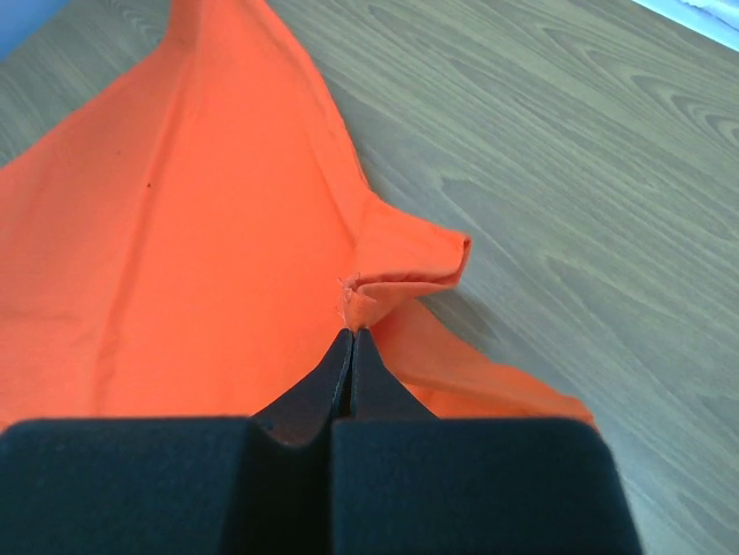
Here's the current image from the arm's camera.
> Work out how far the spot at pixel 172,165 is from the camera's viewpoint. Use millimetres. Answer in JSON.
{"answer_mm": 443}
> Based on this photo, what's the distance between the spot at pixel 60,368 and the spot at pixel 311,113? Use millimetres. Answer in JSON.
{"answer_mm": 320}
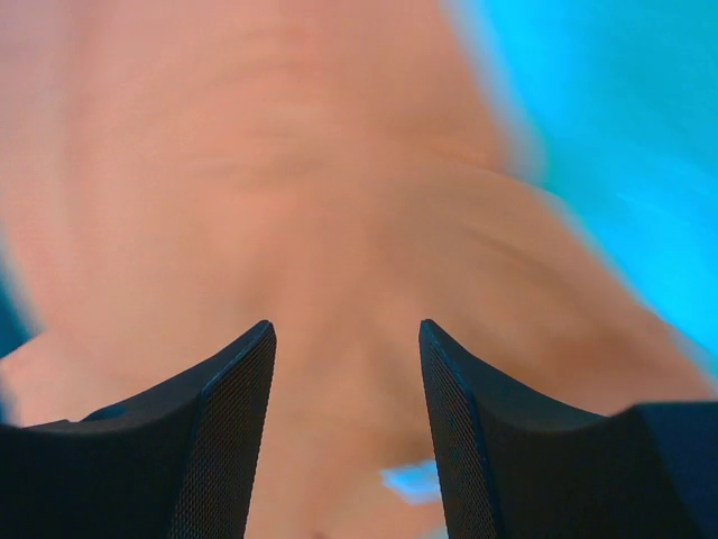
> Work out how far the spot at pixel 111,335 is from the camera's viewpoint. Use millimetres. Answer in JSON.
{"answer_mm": 296}
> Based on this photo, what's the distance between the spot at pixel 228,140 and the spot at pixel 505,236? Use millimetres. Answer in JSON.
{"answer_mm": 152}
